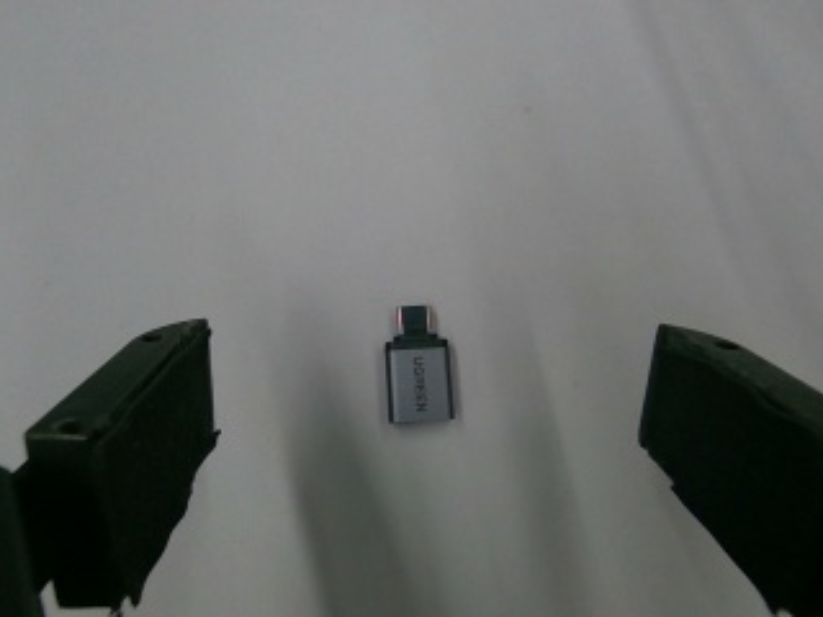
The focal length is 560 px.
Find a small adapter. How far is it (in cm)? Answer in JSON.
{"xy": [415, 353], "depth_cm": 12.6}
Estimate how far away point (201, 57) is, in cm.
14.9
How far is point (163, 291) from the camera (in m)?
0.137
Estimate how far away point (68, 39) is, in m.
0.152
